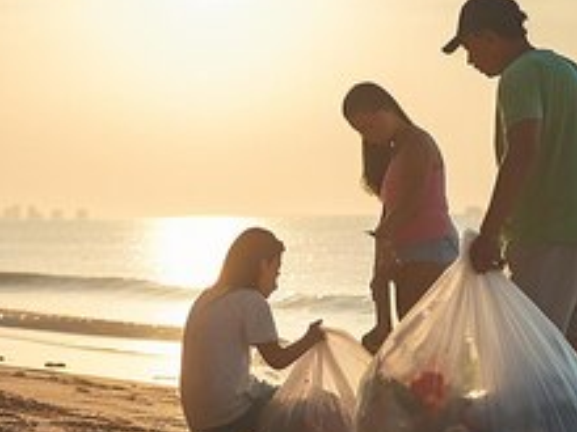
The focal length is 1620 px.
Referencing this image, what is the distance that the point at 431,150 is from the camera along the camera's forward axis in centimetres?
789

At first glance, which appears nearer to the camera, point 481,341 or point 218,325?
point 481,341

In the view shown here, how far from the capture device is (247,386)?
7810 mm

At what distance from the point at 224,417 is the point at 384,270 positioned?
1061 mm

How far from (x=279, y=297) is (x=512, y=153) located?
36449 mm

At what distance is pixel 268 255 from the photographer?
780cm

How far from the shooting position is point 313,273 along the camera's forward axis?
66522 mm

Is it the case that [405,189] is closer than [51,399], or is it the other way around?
[405,189]

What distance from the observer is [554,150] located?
7006 mm

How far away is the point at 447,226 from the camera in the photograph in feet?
26.3

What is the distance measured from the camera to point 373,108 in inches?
310

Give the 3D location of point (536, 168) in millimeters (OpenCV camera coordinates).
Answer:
(1033, -199, 7024)

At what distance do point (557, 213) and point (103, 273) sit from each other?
5888 cm

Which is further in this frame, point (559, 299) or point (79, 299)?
point (79, 299)

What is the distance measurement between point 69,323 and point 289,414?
19822mm

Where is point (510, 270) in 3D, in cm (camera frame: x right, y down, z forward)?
(95, 24, 721)

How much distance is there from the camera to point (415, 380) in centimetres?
643

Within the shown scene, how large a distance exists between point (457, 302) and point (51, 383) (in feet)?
25.7

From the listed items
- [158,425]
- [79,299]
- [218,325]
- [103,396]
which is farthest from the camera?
[79,299]

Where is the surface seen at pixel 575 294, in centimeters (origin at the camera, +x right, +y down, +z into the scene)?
(119, 33, 699)

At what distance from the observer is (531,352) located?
6.28 metres

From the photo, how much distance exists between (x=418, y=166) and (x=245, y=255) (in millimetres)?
918

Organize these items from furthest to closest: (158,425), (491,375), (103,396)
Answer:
(103,396)
(158,425)
(491,375)
